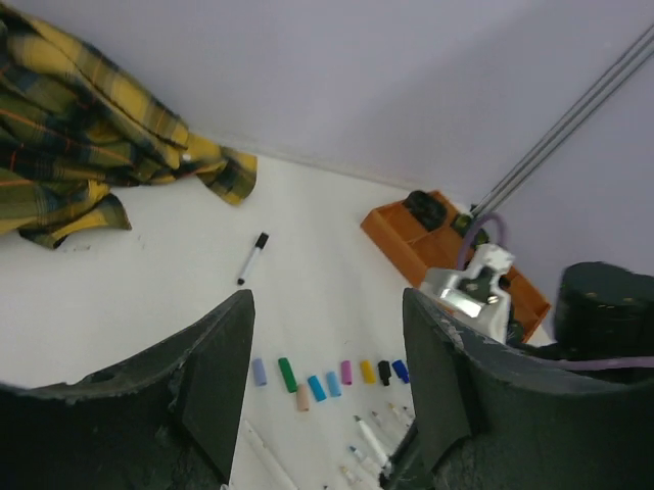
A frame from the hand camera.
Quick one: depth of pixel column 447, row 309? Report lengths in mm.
302 mm
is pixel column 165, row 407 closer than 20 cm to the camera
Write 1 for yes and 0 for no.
1
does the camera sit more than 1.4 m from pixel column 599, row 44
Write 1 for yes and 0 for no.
0
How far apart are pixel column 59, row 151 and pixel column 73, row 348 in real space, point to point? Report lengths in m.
0.227 m
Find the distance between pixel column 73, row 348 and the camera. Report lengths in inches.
15.3 in
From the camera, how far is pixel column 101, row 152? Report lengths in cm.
48.1 cm
